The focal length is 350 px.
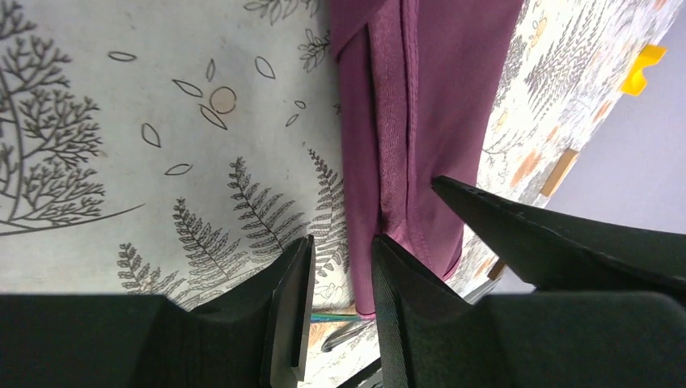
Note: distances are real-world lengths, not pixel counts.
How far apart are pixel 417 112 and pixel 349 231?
0.062 metres

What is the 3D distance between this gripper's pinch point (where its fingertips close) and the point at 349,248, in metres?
0.028

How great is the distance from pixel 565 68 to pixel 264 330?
1.051ft

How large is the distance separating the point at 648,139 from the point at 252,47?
790 mm

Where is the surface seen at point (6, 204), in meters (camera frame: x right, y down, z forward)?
(-0.067, 0.001, 0.069)

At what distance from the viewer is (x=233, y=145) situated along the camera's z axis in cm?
9.9

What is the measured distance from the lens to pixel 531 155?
0.366 meters

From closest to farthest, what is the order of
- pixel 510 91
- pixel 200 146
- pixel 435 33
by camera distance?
pixel 200 146 < pixel 435 33 < pixel 510 91

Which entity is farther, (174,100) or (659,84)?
(659,84)

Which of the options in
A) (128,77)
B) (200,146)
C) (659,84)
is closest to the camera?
(128,77)

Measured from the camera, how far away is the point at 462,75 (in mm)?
148

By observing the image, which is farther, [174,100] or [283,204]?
[283,204]

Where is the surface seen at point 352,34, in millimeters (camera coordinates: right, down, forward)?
(2, -46, 98)

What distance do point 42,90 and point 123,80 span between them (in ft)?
0.044

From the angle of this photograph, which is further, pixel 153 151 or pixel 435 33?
pixel 435 33

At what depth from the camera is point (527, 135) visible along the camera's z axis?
12.33 inches

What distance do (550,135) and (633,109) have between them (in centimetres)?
41.1

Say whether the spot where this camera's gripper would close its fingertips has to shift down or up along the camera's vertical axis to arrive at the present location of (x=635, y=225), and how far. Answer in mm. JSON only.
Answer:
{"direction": "down", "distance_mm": 34}

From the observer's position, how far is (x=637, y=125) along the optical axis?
63.2 cm

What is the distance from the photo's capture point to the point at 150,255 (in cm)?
9.9

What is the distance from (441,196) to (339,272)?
0.225 feet

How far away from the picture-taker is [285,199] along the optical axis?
12.7 centimetres

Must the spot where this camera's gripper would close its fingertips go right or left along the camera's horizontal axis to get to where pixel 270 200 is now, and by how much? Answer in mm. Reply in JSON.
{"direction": "left", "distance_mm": 24}

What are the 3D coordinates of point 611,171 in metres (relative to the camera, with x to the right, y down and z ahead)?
(0.514, -0.050, 0.662)

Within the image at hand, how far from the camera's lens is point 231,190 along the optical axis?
0.352ft

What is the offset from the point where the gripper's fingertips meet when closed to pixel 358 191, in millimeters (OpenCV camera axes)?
(8, -21, -5)

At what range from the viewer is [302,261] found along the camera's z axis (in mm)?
123
